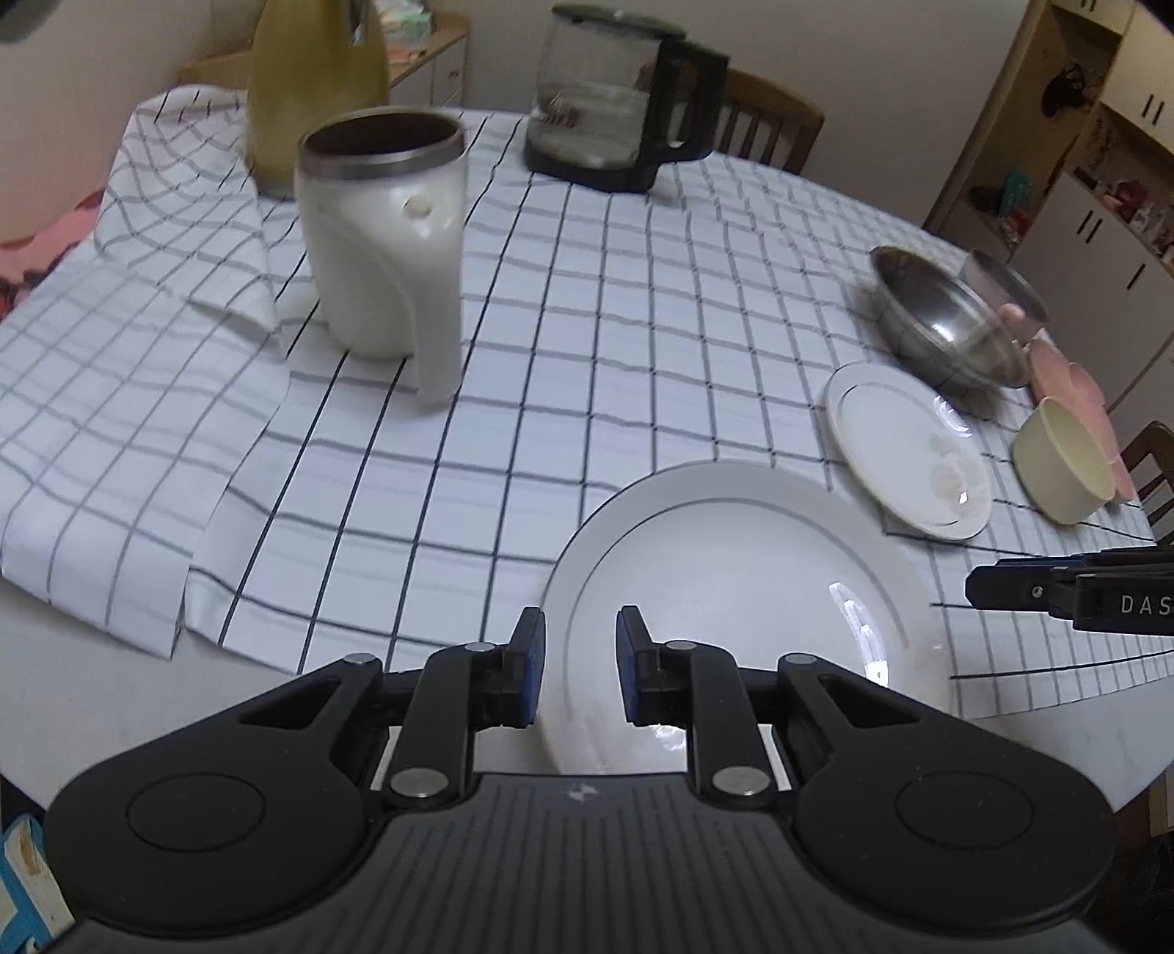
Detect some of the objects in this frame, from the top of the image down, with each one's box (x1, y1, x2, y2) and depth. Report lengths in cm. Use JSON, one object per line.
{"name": "glass electric kettle", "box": [525, 5, 728, 192], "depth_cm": 40.3}
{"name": "white cabinet", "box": [431, 40, 466, 106], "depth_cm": 83.4}
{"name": "wooden chair", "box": [716, 69, 825, 175], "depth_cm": 98.2}
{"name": "white mug", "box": [295, 107, 467, 403], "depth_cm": 20.8}
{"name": "checkered tablecloth", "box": [185, 113, 1174, 717], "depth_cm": 35.1}
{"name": "stainless steel bowl", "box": [870, 247, 1029, 393], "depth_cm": 46.4}
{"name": "small white plate", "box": [826, 363, 993, 542], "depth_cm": 35.0}
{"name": "large white plate", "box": [538, 462, 949, 773], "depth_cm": 25.8}

